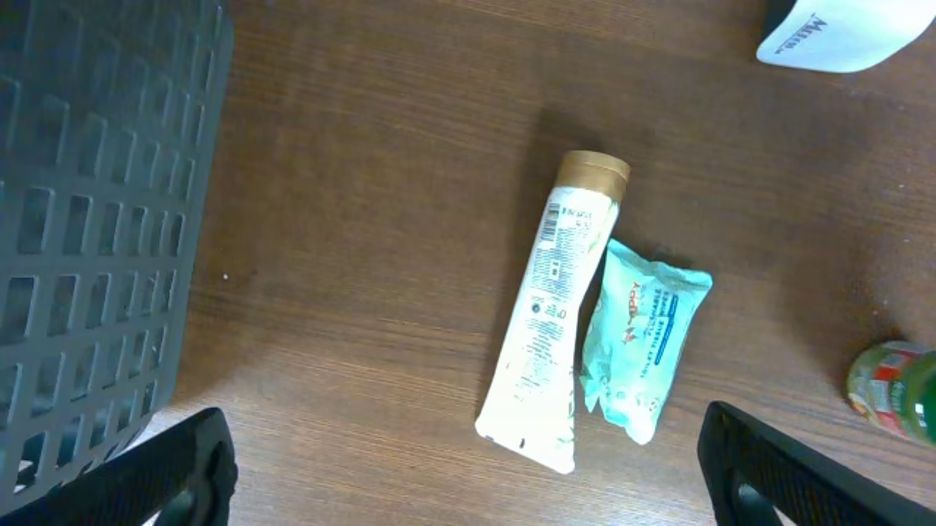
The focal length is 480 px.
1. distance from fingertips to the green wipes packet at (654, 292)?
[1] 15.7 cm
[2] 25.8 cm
2
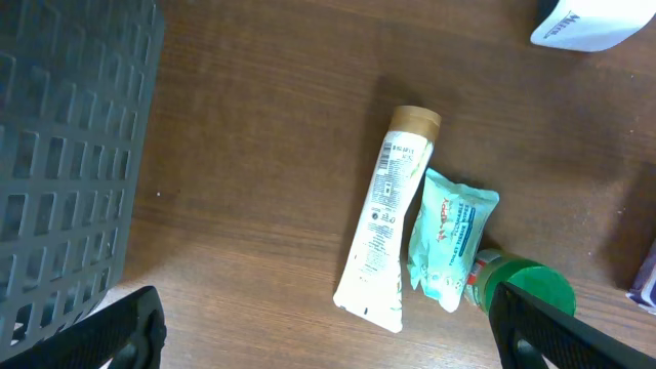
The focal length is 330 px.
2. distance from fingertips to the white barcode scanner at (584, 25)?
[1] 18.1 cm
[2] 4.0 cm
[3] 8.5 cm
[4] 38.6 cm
4
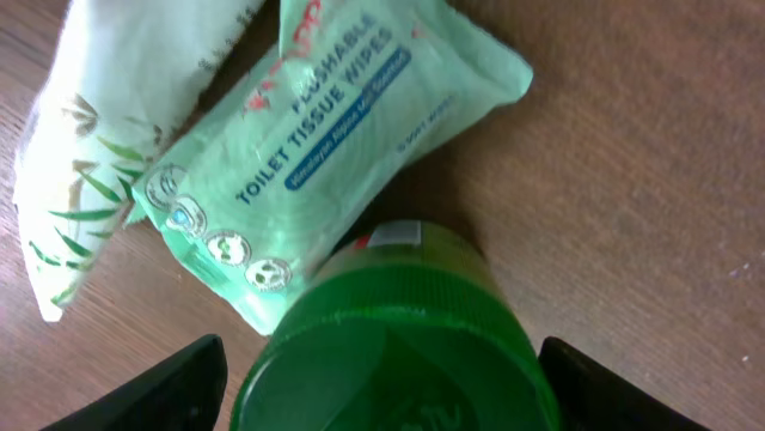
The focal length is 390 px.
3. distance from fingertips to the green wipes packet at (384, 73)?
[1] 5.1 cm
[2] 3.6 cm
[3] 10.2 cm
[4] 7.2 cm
4
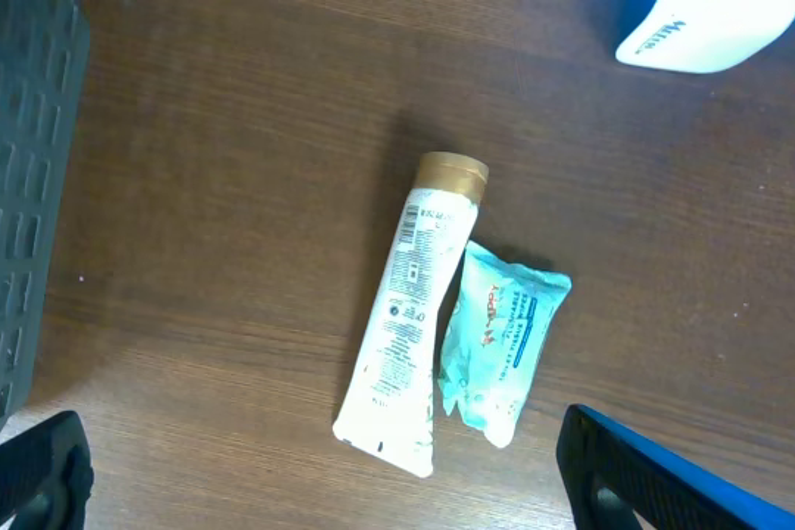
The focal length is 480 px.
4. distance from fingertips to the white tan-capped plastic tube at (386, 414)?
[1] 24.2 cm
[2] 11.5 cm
1
